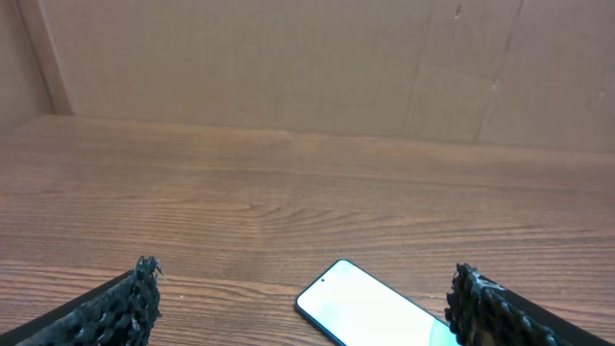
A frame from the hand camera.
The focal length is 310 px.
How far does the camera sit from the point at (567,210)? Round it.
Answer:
17 in
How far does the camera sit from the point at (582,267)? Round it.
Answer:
13 in
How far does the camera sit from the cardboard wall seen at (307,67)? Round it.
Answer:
22 in
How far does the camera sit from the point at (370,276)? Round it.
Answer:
12 in
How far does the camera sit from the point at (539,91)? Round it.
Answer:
22 in
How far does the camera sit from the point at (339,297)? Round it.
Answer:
11 in
